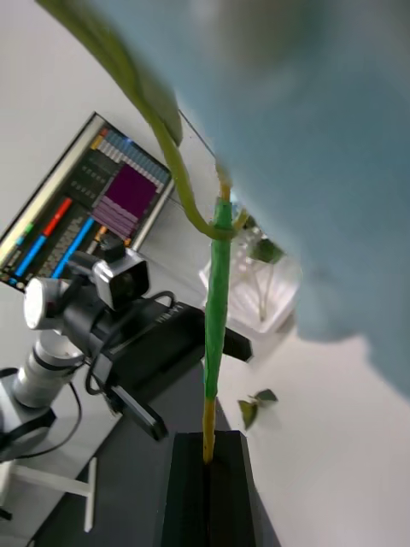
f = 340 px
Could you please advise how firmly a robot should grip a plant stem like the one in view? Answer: Gently, to avoid crushing it.
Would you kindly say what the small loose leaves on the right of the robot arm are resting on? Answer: A white surface.
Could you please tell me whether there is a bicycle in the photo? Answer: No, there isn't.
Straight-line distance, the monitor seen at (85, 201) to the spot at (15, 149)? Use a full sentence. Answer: The 3D distance between the monitor seen at (85, 201) and the spot at (15, 149) comes to 51 cm.
